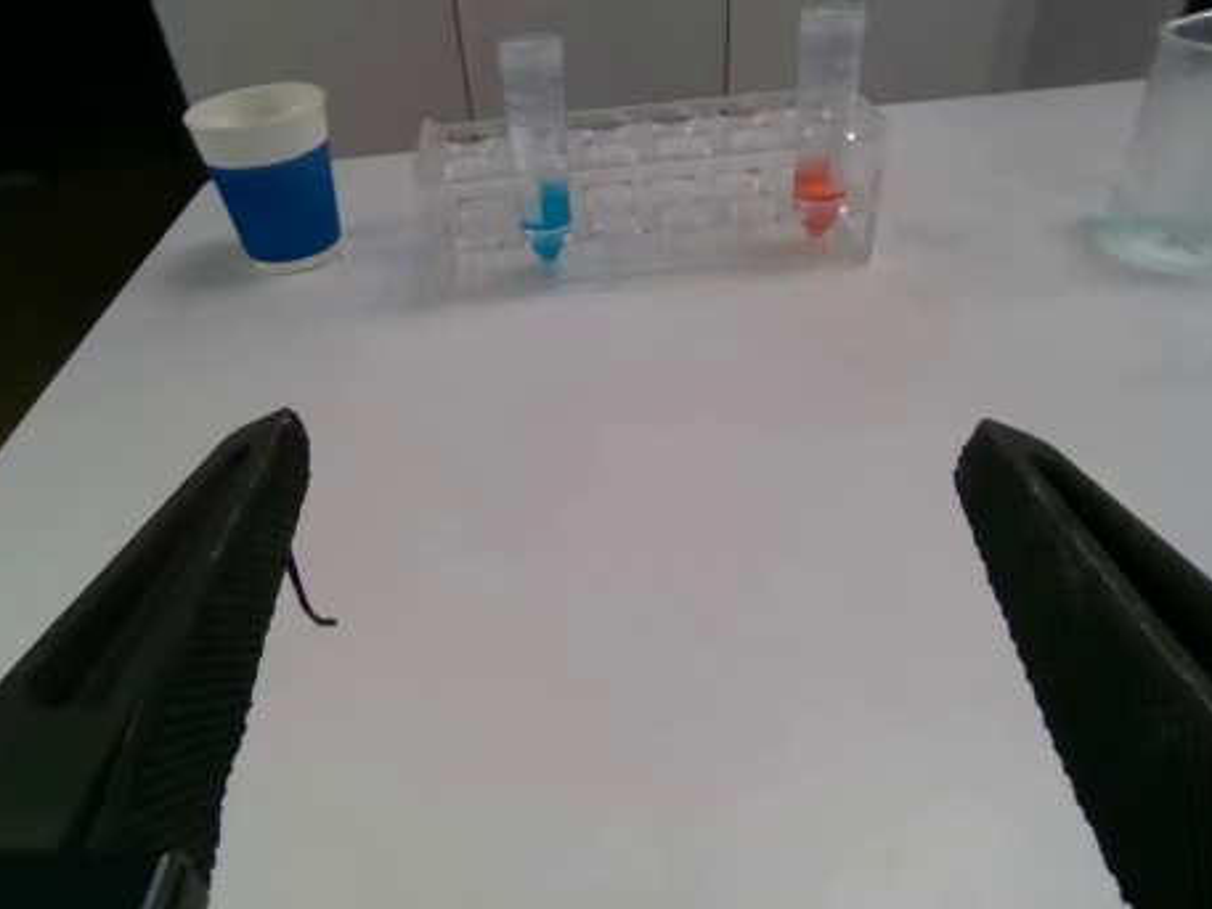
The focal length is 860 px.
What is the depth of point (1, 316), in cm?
218.8
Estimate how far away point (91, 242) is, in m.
2.47
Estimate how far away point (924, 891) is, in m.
0.21
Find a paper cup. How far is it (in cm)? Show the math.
Pixel: (258, 128)
Edge pixels: (252, 89), (274, 271)
Size in pixels = sqrt((274 - 252)^2 + (271 - 89)^2) = 183 px
Actual size ≈ 10.4 cm
Depth = focal length * actual size / size in pixels = 860 * 10.4 / 183 = 48.9 cm
